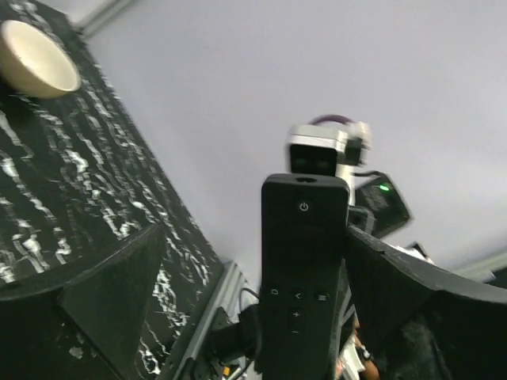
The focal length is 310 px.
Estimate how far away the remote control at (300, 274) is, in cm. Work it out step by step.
Real size ≈ 3.8 cm
Edges: (262, 273), (340, 276)
Apparent size = sqrt((340 - 262)^2 + (276 - 273)^2) = 78 px
Distance from the camera = focal length * real size / apparent size = 310 * 3.8 / 78 = 15.1 cm
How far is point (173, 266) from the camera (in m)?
0.624
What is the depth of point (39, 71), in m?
0.484
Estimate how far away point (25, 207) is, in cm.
39.4
